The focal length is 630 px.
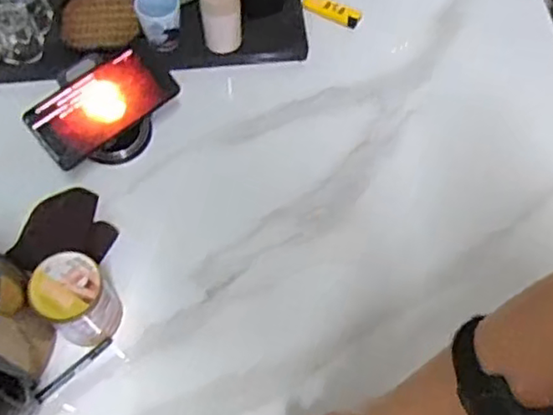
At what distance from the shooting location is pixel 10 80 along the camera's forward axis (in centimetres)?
82.2

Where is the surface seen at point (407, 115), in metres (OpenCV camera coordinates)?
(0.165, -0.116, 0.793)

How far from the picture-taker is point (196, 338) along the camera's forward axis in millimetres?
669

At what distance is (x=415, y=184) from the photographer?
75.2 centimetres

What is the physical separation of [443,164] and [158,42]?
0.39m

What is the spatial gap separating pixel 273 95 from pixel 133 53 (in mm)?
185

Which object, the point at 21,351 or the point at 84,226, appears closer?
the point at 21,351

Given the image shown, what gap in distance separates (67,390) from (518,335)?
1.469ft

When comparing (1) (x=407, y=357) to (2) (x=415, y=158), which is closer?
(1) (x=407, y=357)

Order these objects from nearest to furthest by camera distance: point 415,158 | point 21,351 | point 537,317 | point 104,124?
point 537,317, point 21,351, point 104,124, point 415,158

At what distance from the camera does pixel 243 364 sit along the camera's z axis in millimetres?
669

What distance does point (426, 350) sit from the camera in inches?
27.48

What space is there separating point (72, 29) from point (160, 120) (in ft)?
0.58

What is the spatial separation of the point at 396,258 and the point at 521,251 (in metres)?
0.14

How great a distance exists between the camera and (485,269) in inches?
28.42

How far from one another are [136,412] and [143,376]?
0.113ft

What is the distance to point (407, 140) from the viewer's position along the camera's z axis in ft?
2.56

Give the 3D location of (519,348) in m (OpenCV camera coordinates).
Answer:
(0.149, 0.086, 0.385)

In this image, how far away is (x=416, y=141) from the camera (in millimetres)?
783

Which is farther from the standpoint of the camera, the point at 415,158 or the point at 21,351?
the point at 415,158

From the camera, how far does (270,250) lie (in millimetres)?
708

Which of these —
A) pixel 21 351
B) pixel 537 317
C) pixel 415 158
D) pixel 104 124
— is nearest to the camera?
pixel 537 317

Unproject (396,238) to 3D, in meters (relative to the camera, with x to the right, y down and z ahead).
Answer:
(0.139, 0.036, 0.728)
